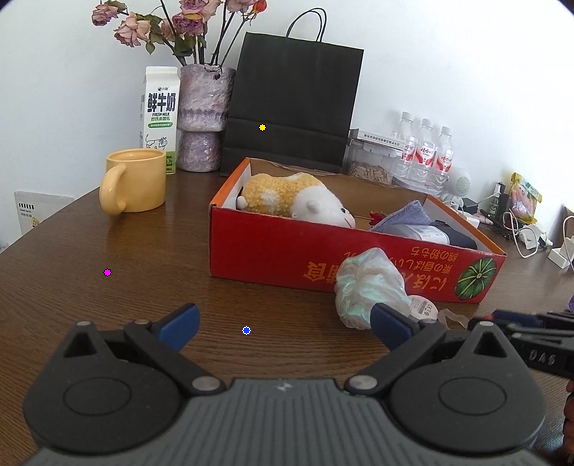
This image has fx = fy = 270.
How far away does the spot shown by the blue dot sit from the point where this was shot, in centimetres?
19.5 centimeters

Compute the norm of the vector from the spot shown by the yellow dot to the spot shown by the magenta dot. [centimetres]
42.2 centimeters

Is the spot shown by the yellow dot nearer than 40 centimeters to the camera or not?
no

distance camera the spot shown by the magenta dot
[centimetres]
21.8 centimeters

